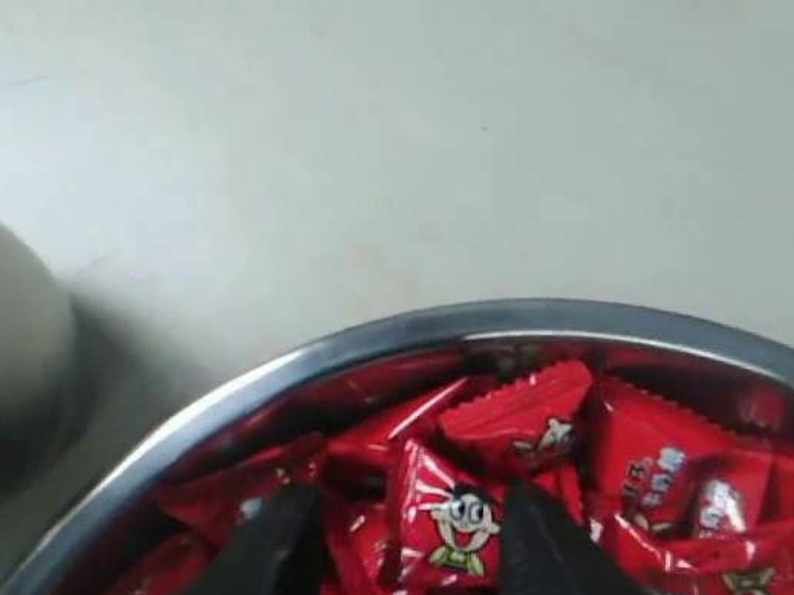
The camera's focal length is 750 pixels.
The forward distance from the fingertips along the tool axis to the cartoon-faced candy at column 459, row 520 is 0.7 inches.
The side-to-side move that centers the gripper on the cartoon-faced candy at column 459, row 520 is 0.4 inches to the right.
